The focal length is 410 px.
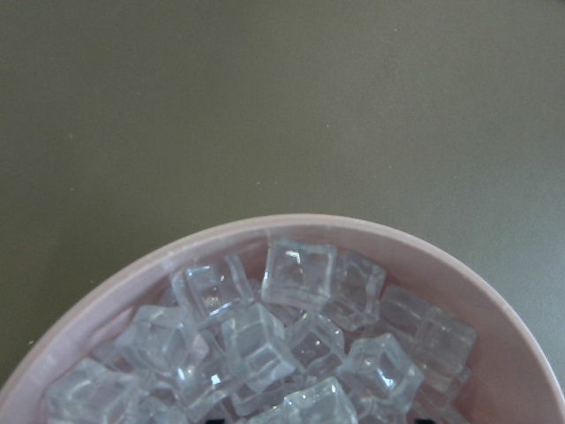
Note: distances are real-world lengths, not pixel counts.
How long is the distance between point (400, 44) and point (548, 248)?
0.161 m

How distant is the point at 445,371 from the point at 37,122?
224mm

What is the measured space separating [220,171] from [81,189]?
7.1 cm

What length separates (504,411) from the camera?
0.557ft

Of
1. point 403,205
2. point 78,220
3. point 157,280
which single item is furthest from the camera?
point 403,205

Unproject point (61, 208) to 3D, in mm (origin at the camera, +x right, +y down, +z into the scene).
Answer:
(-112, -1, 206)

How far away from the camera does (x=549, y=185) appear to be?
0.265m

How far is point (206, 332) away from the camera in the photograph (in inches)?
6.13

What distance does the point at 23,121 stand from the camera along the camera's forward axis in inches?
8.09

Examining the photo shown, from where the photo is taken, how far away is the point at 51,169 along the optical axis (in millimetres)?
207

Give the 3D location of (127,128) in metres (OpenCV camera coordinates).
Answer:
(-0.082, -0.043, 0.215)

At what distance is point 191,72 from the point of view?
0.224 meters

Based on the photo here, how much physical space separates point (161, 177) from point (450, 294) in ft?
0.495

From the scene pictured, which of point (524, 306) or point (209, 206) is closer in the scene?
point (209, 206)

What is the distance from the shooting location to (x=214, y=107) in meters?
0.225

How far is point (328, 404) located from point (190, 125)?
6.04 inches

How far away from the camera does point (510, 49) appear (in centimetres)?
26.6

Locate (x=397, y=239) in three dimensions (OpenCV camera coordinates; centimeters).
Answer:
(3.8, 1.0, 13.8)

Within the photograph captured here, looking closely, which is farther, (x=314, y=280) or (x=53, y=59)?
(x=53, y=59)

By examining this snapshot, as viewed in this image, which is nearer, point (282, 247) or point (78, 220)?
point (282, 247)

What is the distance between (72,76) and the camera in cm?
21.2

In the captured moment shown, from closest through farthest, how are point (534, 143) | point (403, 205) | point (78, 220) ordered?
1. point (78, 220)
2. point (403, 205)
3. point (534, 143)

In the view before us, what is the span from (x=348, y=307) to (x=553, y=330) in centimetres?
17.5
